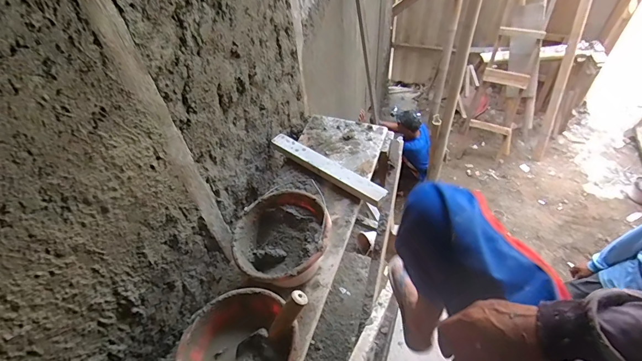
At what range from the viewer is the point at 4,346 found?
56.5cm

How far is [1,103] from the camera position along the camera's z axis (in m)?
0.49

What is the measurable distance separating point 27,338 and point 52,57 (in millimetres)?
459

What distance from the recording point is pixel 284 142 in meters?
1.30

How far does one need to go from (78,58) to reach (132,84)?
4.82 inches

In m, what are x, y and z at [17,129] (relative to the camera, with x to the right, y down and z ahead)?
(-0.438, -0.073, 0.520)

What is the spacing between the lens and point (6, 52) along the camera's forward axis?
487 mm

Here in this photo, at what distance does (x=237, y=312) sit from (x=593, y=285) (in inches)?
80.17

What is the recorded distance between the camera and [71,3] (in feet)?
1.84

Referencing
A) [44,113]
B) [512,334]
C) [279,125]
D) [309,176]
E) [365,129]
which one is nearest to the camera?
[512,334]

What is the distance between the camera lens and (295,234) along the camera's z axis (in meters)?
0.95

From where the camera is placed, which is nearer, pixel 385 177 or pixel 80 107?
pixel 80 107

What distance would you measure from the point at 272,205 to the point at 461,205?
0.55 m

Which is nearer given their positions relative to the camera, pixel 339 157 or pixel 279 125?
pixel 339 157

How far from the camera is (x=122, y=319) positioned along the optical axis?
81.3 centimetres

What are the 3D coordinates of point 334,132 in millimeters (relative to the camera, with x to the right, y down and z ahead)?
(52, -182, 1372)

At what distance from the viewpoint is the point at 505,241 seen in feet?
1.78

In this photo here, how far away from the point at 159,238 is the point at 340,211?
519 millimetres

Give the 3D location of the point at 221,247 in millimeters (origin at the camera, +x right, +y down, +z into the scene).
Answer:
(-341, 230, 1232)

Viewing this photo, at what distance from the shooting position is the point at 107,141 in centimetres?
67.1

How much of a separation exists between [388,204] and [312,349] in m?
1.65

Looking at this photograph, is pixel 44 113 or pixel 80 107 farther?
pixel 80 107

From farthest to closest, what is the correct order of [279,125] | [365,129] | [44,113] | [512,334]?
[279,125] > [365,129] > [44,113] > [512,334]
